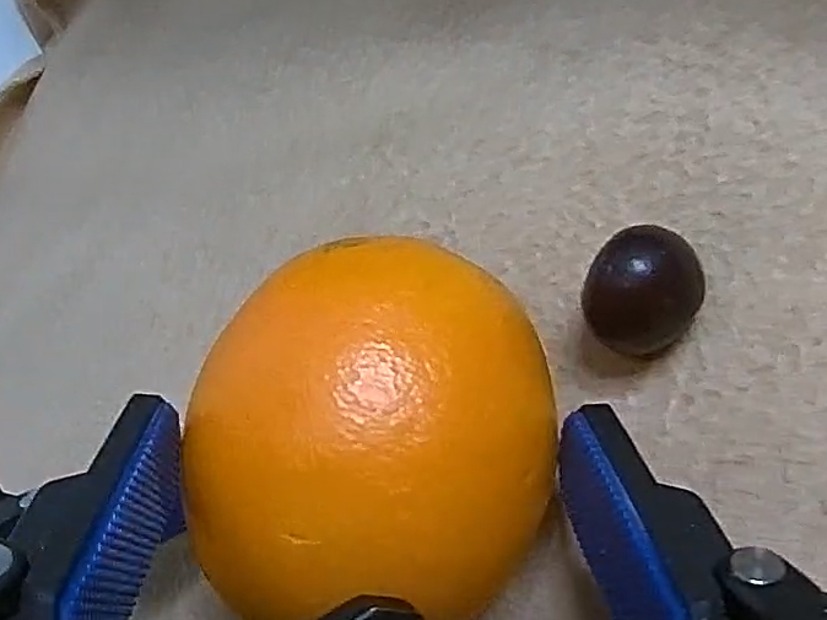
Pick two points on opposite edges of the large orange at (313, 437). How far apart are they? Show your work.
Real size ≈ 5.9 cm
Edge pixels: (184, 439), (554, 436)
Size in pixels = sqrt((554 - 184)^2 + (439 - 436)^2) = 370 px
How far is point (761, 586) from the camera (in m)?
0.069
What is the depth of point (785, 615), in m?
0.063
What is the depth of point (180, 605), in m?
0.164
